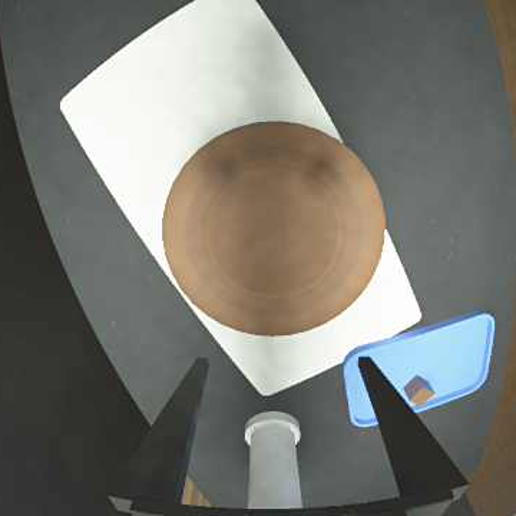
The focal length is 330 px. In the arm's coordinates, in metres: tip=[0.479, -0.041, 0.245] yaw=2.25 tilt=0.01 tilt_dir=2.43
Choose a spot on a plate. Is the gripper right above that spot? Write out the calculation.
Plate: pixel (273, 228)
Going straight down, the gripper lands at: (272, 236)
Gap right in the picture ≈ 0.000 m
Gap up in the picture ≈ 0.010 m
Picture right, in the arm's axes = (cos(yaw), sin(yaw)) = (cos(2.25), sin(2.25)) = (-0.628, 0.778)
Picture up, in the arm's axes = (-sin(yaw), cos(yaw)) = (-0.778, -0.628)
Move = gap right × picture right + gap up × picture up = 0.000 × (-0.628, 0.778) + 0.010 × (-0.778, -0.628) = (-0.008, -0.006) m
Goal = tip + move = (0.479, -0.041) + (-0.008, -0.006) = (0.471, -0.047) m
Length of the move = √((-0.008)² + (-0.006)²) = 0.010 m
Lined up (within 0.02 m)? 0.010 < 0.02, so yes
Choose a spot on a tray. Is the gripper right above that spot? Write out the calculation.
Tray: pixel (424, 356)
Going straight down, the gripper lands at: (272, 236)
Gap right in the picture ≈ 0.236 m
Gap up in the picture ≈ -0.185 m
Picture right, in the arm's axes = (cos(yaw), sin(yaw)) = (cos(2.25), sin(2.25)) = (-0.628, 0.778)
Picture up, in the arm's axes = (-sin(yaw), cos(yaw)) = (-0.778, -0.628)
Move = gap right × picture right + gap up × picture up = 0.236 × (-0.628, 0.778) + (-0.185) × (-0.778, -0.628) = (-0.004, 0.300) m
Goal = tip + move = (0.479, -0.041) + (-0.004, 0.300) = (0.475, 0.259) m
Length of the move = √((-0.004)² + 0.300²) = 0.300 m
Lined up (within 0.02 m)? 0.300 ≥ 0.02, so no
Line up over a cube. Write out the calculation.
Cube: pixel (419, 390)
Going straight down, the gripper lands at: (272, 236)
Gap right in the picture ≈ 0.224 m
Gap up in the picture ≈ -0.229 m
Picture right, in the arm's axes = (cos(yaw), sin(yaw)) = (cos(2.25), sin(2.25)) = (-0.628, 0.778)
Picture up, in the arm's axes = (-sin(yaw), cos(yaw)) = (-0.778, -0.628)
Move = gap right × picture right + gap up × picture up = 0.224 × (-0.628, 0.778) + (-0.229) × (-0.778, -0.628) = (0.037, 0.318) m
Goal = tip + move = (0.479, -0.041) + (0.037, 0.318) = (0.516, 0.277) m
Length of the move = √(0.037² + 0.318²) = 0.320 m
Already lined up (within 0.02 m)? 0.320 ≥ 0.02, so no
